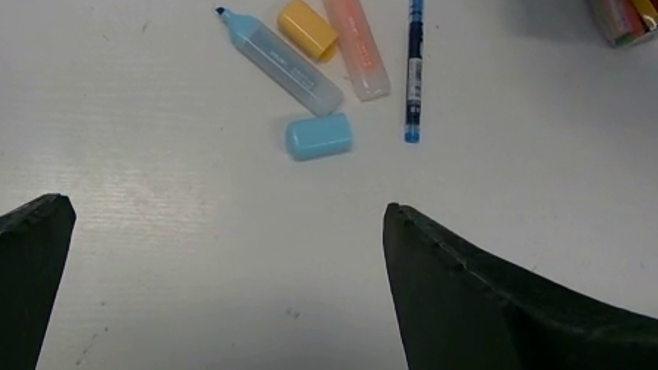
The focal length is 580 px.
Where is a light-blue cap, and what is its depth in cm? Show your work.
Pixel: (324, 136)
Edge pixels: (285, 143), (351, 132)
Apparent span = √((351 − 285)² + (143 − 132)²) = 67 px
Actual span ≈ 4.3 cm
Distance from the camera = focal length × actual span ÷ apparent span = 580 × 4.3 ÷ 67 = 37.2 cm
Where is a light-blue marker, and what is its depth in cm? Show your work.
Pixel: (255, 40)
Edge pixels: (217, 9), (335, 108)
Apparent span = √((335 − 217)² + (108 − 9)²) = 154 px
Actual span ≈ 10.4 cm
Distance from the camera = focal length × actual span ÷ apparent span = 580 × 10.4 ÷ 154 = 39.2 cm
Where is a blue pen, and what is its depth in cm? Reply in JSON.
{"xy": [415, 31], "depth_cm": 40.1}
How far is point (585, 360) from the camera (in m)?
0.06
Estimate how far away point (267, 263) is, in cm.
36.8
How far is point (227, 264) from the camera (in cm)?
36.6
